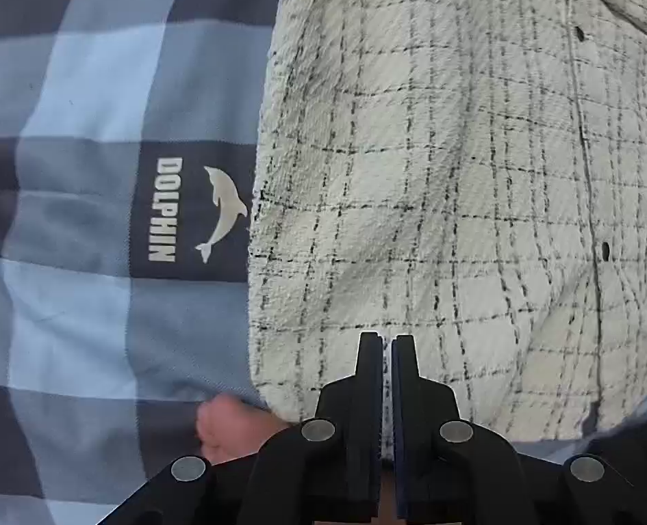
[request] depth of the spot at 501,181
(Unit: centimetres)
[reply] About 25.3 cm from the camera.
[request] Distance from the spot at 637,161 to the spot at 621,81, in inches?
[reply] It comes to 3.2 in.
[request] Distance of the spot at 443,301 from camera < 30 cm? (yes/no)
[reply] Yes
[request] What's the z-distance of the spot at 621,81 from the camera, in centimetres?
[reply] About 29.1 cm.
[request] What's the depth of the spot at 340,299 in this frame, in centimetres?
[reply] 21.5 cm or so.
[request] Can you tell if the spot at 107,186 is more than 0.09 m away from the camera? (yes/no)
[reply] Yes
